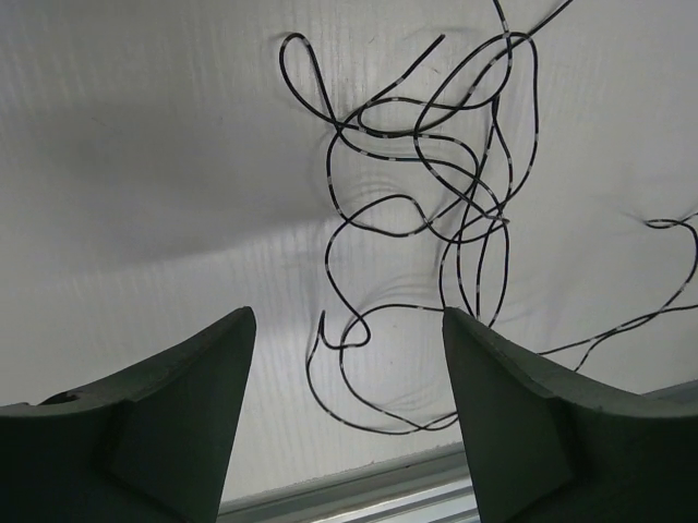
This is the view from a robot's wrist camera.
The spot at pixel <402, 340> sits 0.225 m from the camera.
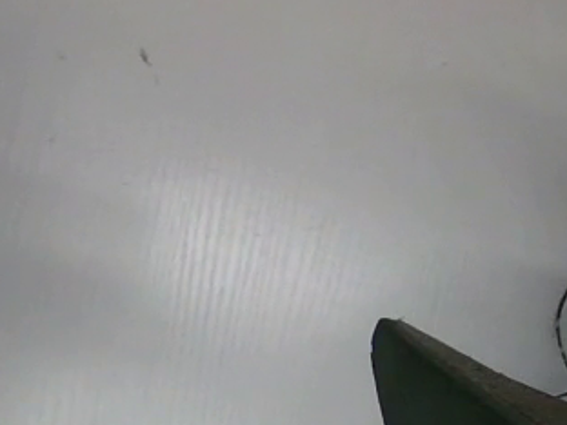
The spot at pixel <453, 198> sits 0.341 m from the camera.
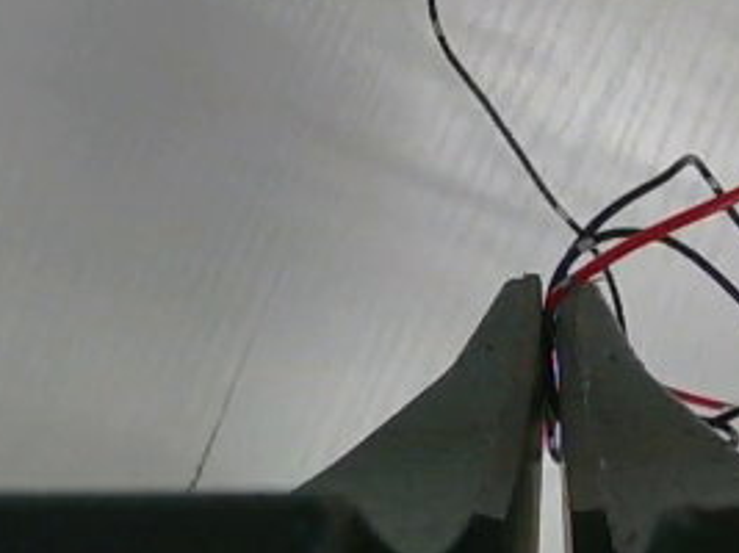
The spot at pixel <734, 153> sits 0.260 m from the camera.
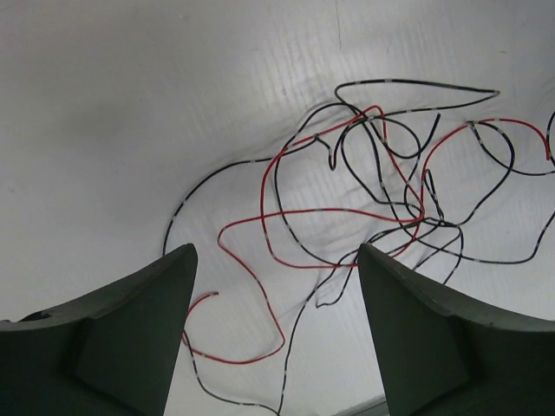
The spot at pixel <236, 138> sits 0.188 m from the camera.
